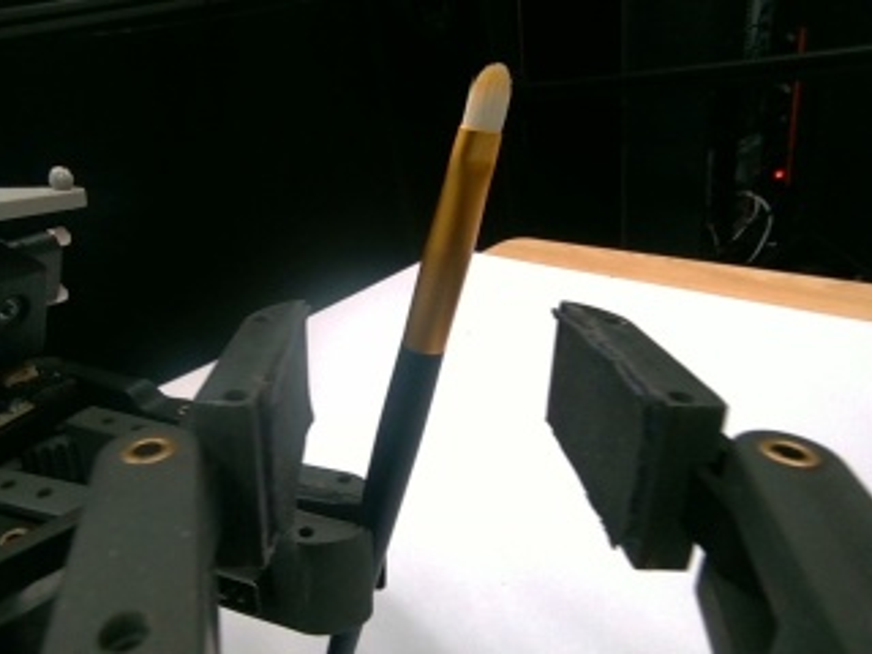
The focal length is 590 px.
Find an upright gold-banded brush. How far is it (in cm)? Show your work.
Position in the image: (431, 301)
Opposite edges: (373, 530), (499, 64)
Apparent span = sqrt((499 - 373)^2 + (530 - 64)^2) = 483 px
Real span ≈ 8.5 cm
Distance = focal length * real span / apparent span = 590 * 8.5 / 483 = 10.4 cm
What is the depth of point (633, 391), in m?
0.074
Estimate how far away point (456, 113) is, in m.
1.486
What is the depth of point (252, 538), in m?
0.076
